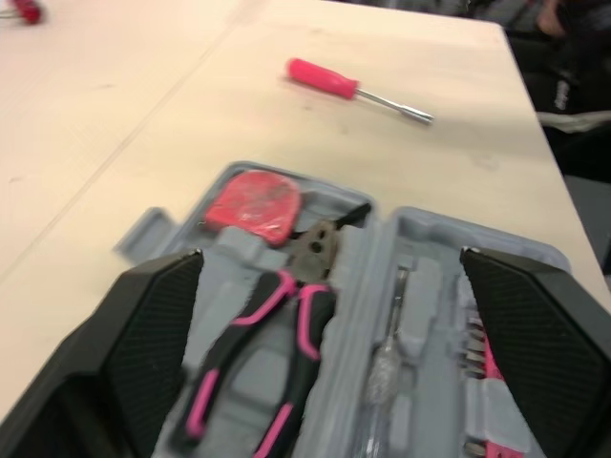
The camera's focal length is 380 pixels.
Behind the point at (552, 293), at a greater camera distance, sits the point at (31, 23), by 0.480 m.
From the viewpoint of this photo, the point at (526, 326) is 0.072 m away.
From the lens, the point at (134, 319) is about 0.062 m away.
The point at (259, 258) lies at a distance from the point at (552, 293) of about 0.189 m.
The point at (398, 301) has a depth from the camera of 0.217 m.
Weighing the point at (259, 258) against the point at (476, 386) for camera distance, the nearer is the point at (476, 386).
